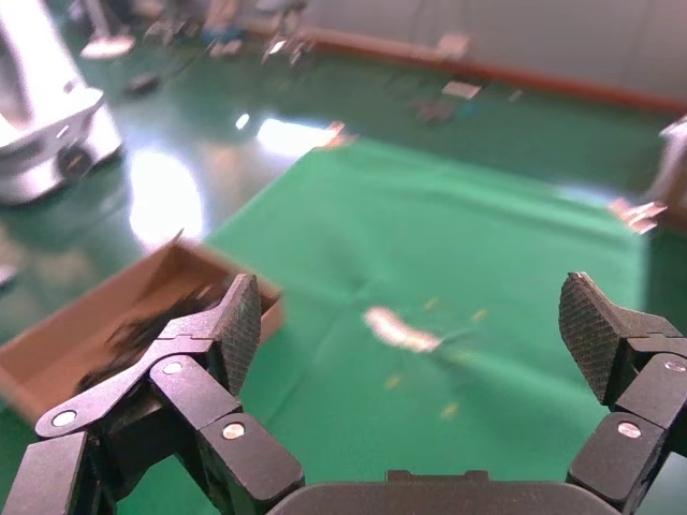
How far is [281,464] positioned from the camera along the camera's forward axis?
0.079 m

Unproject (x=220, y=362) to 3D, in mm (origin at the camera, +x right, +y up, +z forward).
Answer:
(-31, -27, 123)

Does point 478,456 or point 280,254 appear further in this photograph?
point 280,254

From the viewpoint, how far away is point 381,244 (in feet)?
2.124

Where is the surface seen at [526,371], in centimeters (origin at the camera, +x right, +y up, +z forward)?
(20.0, -12.5, 49.4)

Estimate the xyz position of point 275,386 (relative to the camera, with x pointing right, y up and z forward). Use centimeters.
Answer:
(-7.1, -13.6, 49.6)

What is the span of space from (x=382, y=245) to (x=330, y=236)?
0.248 feet

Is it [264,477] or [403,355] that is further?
[403,355]

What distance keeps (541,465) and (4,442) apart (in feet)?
1.660

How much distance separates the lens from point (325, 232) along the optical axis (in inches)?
26.26

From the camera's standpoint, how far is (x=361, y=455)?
0.439 metres

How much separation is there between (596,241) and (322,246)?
387 millimetres

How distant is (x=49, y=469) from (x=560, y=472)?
0.448 meters

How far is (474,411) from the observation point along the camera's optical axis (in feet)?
1.522

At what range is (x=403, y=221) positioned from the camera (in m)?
0.680

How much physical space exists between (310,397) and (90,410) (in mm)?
404

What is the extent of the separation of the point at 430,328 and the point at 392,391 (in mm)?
95

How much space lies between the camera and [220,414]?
0.092 meters

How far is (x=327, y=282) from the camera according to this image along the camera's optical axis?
0.599 m

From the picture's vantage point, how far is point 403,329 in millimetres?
541

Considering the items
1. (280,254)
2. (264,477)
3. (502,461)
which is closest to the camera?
(264,477)

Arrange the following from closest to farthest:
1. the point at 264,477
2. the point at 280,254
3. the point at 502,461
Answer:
1. the point at 264,477
2. the point at 502,461
3. the point at 280,254
